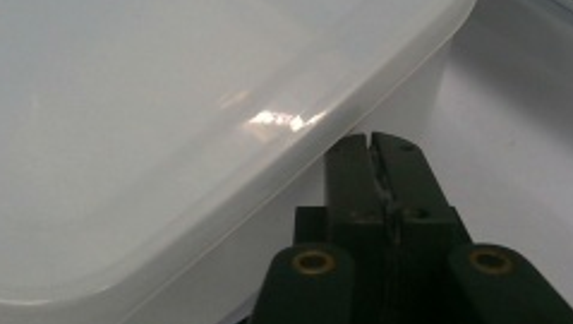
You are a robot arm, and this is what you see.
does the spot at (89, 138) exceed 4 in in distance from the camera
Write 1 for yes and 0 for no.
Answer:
1
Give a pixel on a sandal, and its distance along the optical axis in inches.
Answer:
sandal not found
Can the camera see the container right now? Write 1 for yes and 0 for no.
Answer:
1
